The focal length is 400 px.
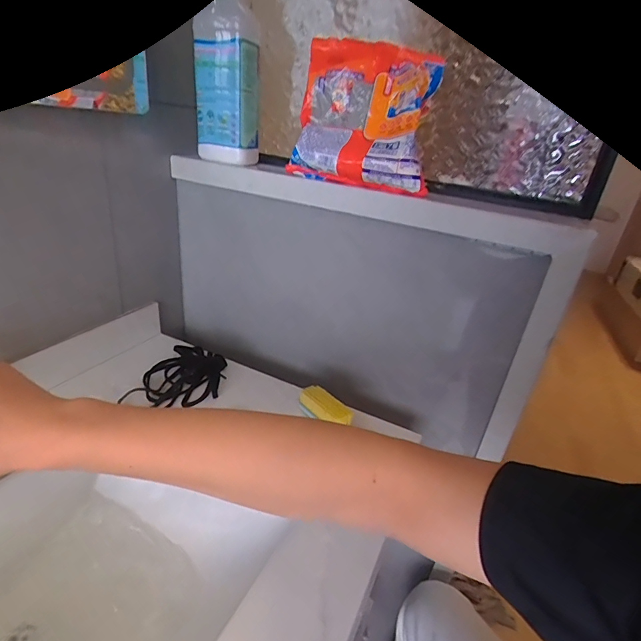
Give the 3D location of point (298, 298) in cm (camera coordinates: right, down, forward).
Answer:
(-3.6, -3.7, 65.9)

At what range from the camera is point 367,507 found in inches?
10.50

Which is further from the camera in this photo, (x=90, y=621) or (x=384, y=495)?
(x=90, y=621)

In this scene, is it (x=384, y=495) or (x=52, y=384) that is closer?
(x=384, y=495)

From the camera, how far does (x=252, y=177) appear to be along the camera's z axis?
59.4cm

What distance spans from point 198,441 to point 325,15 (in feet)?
1.868

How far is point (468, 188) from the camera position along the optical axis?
0.555 metres

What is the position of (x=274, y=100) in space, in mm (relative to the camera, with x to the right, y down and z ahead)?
(-72, -346, 621)

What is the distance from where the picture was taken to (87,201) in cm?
53.7

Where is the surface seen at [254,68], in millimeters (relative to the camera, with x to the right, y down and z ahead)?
(-94, -356, 559)

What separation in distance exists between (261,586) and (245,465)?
0.167 meters

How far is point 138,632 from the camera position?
1.340 ft

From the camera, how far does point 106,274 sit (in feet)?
1.961

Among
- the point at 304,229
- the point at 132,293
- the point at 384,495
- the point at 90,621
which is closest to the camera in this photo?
the point at 384,495

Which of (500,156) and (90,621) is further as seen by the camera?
(500,156)

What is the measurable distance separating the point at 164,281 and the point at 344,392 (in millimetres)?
378

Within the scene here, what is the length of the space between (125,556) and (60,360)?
0.269 metres

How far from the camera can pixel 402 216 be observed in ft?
1.717

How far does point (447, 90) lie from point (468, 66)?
3.2 cm

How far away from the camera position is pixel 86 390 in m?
0.560

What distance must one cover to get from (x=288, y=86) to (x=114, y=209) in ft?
1.050

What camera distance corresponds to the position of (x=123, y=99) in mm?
727

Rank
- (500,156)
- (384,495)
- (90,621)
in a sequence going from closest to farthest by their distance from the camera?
(384,495), (90,621), (500,156)
